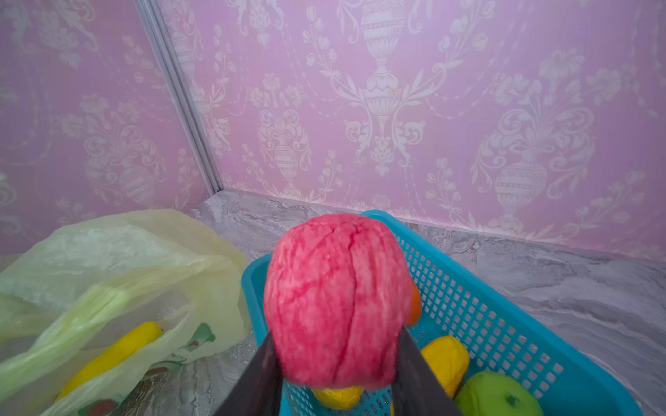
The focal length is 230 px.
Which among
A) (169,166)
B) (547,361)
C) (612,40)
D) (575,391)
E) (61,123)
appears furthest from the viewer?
(169,166)

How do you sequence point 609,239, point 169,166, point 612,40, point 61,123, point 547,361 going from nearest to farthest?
point 547,361 → point 612,40 → point 609,239 → point 61,123 → point 169,166

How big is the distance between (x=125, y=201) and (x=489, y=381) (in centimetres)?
83.0

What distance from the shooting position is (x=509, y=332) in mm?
262

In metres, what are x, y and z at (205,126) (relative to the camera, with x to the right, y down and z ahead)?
(-0.416, -0.228, 0.750)

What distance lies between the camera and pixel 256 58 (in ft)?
1.852

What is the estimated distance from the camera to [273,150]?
68.1 cm

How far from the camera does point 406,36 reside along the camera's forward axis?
1.389 feet

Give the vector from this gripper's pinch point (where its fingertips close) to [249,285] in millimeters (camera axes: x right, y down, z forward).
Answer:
(-115, 57, 227)

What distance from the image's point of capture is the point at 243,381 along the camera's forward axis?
2.57 inches

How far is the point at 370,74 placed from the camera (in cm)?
47.8

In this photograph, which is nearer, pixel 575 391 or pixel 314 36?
pixel 575 391

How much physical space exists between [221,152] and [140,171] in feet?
0.724

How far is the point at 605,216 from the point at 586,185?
7.2 cm

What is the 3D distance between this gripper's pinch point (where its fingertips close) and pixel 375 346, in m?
0.023

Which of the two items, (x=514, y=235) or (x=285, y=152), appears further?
(x=285, y=152)

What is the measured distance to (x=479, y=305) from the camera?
288 millimetres

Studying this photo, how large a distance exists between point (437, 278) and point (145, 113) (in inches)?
31.49

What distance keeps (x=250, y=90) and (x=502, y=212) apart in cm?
66.1

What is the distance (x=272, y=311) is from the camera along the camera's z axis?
8.3cm

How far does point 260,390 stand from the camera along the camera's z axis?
0.064 metres

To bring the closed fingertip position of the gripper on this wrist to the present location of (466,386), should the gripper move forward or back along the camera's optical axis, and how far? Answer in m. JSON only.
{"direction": "forward", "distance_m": 0.155}

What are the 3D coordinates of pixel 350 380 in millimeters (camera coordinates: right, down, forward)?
(5, 55, 77)

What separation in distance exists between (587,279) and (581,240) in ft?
0.344

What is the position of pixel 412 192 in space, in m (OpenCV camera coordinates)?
(0.187, -0.023, 0.563)

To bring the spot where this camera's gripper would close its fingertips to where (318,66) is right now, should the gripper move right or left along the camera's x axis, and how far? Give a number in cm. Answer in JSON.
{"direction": "left", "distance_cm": 3.4}

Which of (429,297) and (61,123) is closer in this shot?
(429,297)
